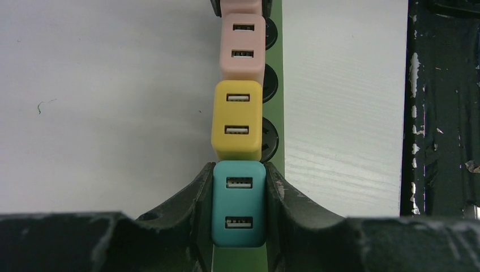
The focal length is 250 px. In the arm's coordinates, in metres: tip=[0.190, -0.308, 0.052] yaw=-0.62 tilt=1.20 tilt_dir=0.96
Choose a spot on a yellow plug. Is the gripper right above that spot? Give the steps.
Yellow plug: at (236, 120)
Going straight down, the gripper lands at: (240, 167)
Error right in the picture ≈ -0.001 m
Error up in the picture ≈ 0.017 m
Picture right, in the arm's axes = (cos(yaw), sin(yaw)) = (cos(-0.62), sin(-0.62)) = (0.814, -0.581)
Picture up, in the arm's axes = (-sin(yaw), cos(yaw)) = (0.581, 0.814)
Move = error right × picture right + error up × picture up = -0.001 × (0.814, -0.581) + 0.017 × (0.581, 0.814) = (0.009, 0.014) m
Target = tip + move = (0.190, -0.308) + (0.009, 0.014) = (0.199, -0.294) m
Length of the move = √(0.009² + 0.014²) = 0.017 m
Lined up (within 0.02 m)? 0.017 < 0.02, so yes
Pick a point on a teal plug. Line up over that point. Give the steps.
Teal plug: at (238, 203)
Going straight down, the gripper lands at: (240, 167)
Error right in the picture ≈ 0.000 m
Error up in the picture ≈ -0.024 m
Picture right, in the arm's axes = (cos(yaw), sin(yaw)) = (cos(-0.62), sin(-0.62)) = (0.814, -0.581)
Picture up, in the arm's axes = (-sin(yaw), cos(yaw)) = (0.581, 0.814)
Move = error right × picture right + error up × picture up = 0.000 × (0.814, -0.581) + (-0.024) × (0.581, 0.814) = (-0.014, -0.020) m
Target = tip + move = (0.190, -0.308) + (-0.014, -0.020) = (0.176, -0.328) m
Length of the move = √((-0.014)² + (-0.020)²) = 0.024 m
Already lined up (within 0.02 m)? 0.024 ≥ 0.02, so no
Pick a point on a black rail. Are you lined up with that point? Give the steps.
Black rail: at (442, 113)
Going straight down, the gripper lands at: (240, 167)
Error right in the picture ≈ 0.173 m
Error up in the picture ≈ 0.055 m
Picture right, in the arm's axes = (cos(yaw), sin(yaw)) = (cos(-0.62), sin(-0.62)) = (0.814, -0.581)
Picture up, in the arm's axes = (-sin(yaw), cos(yaw)) = (0.581, 0.814)
Move = error right × picture right + error up × picture up = 0.173 × (0.814, -0.581) + 0.055 × (0.581, 0.814) = (0.173, -0.056) m
Target = tip + move = (0.190, -0.308) + (0.173, -0.056) = (0.363, -0.364) m
Length of the move = √(0.173² + (-0.056)²) = 0.182 m
Lined up (within 0.02 m)? 0.182 ≥ 0.02, so no
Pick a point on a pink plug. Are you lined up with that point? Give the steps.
Pink plug: at (242, 46)
Going straight down, the gripper lands at: (240, 167)
Error right in the picture ≈ 0.002 m
Error up in the picture ≈ 0.061 m
Picture right, in the arm's axes = (cos(yaw), sin(yaw)) = (cos(-0.62), sin(-0.62)) = (0.814, -0.581)
Picture up, in the arm's axes = (-sin(yaw), cos(yaw)) = (0.581, 0.814)
Move = error right × picture right + error up × picture up = 0.002 × (0.814, -0.581) + 0.061 × (0.581, 0.814) = (0.037, 0.048) m
Target = tip + move = (0.190, -0.308) + (0.037, 0.048) = (0.227, -0.260) m
Length of the move = √(0.037² + 0.048²) = 0.061 m
Lined up (within 0.02 m)? 0.061 ≥ 0.02, so no
